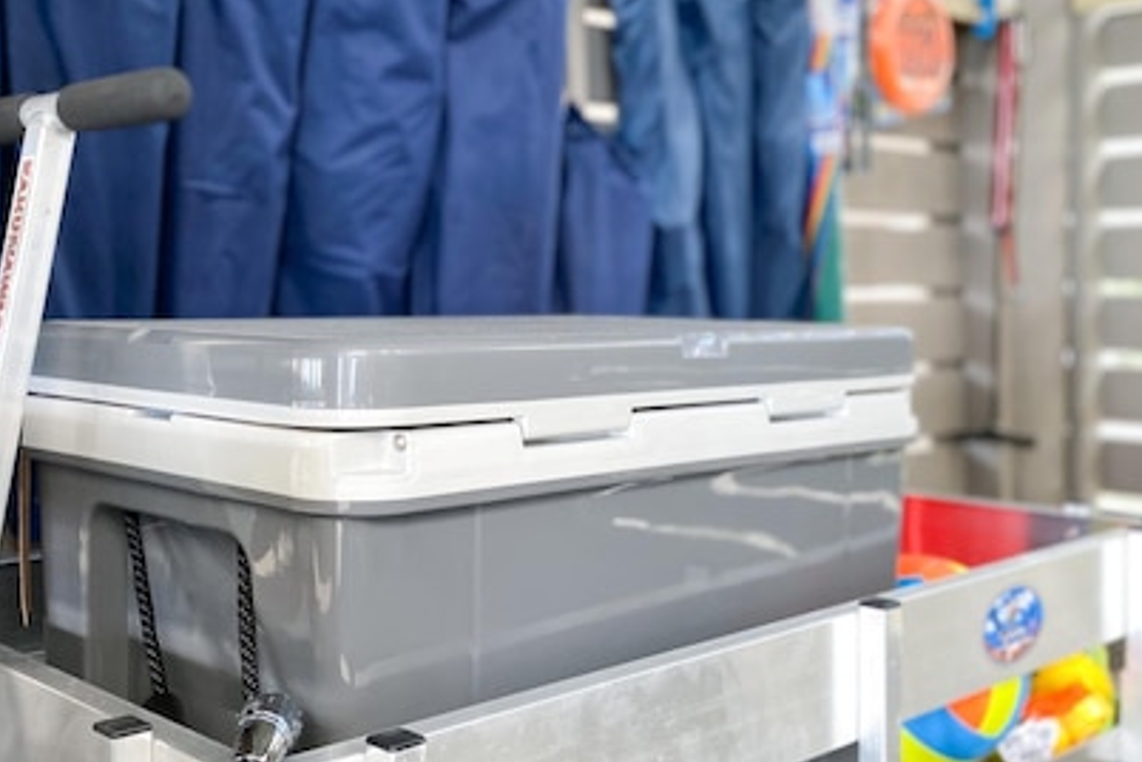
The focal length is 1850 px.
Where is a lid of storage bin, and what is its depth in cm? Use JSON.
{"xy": [450, 368], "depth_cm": 139.3}
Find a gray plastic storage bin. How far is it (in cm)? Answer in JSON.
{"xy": [453, 498], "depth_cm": 139.9}
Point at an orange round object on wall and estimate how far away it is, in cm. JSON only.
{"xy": [910, 46], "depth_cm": 310.0}
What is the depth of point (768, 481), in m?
1.66
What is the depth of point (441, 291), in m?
2.27
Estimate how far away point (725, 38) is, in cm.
267.0
